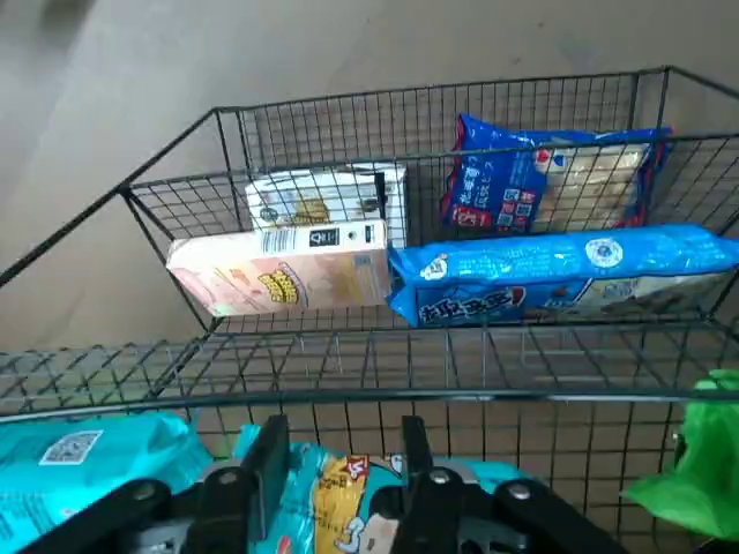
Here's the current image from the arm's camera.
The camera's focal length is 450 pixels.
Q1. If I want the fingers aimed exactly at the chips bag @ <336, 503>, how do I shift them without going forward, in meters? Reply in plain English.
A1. Correction is 0.003 m left and 0.021 m down.

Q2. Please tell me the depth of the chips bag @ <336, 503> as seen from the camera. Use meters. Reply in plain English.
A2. That's 0.151 m.

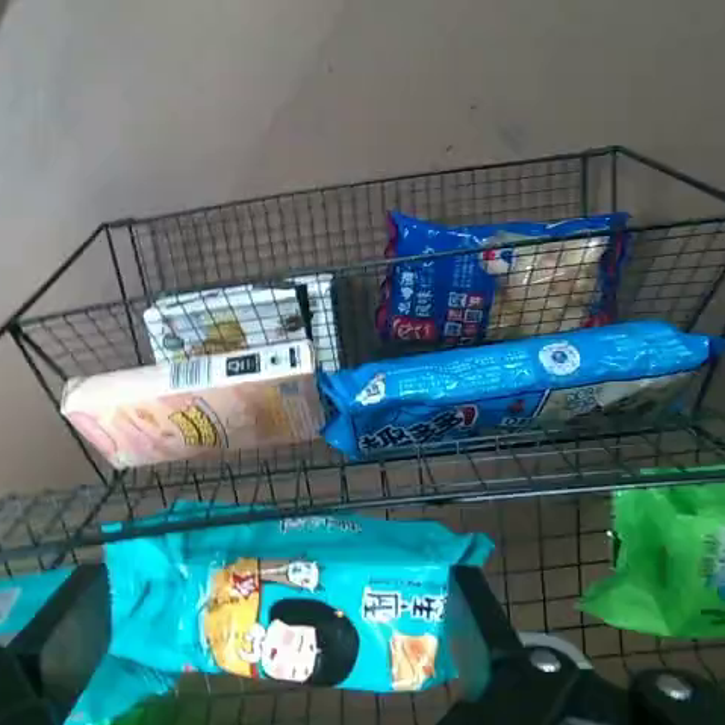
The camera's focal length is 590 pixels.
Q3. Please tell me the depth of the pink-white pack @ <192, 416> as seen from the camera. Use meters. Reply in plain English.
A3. That's 0.366 m.

